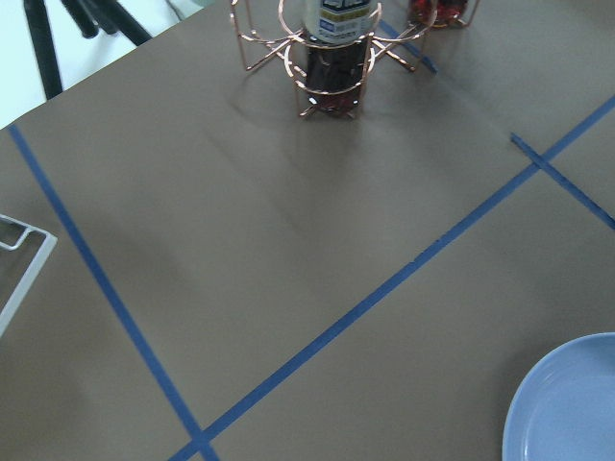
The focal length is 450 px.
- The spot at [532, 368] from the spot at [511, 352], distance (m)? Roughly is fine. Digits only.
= 0.03
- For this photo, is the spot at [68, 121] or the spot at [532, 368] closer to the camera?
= spot at [532, 368]
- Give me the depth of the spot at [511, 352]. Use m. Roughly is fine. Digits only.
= 0.38
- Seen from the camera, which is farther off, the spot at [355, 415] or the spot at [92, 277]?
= spot at [92, 277]
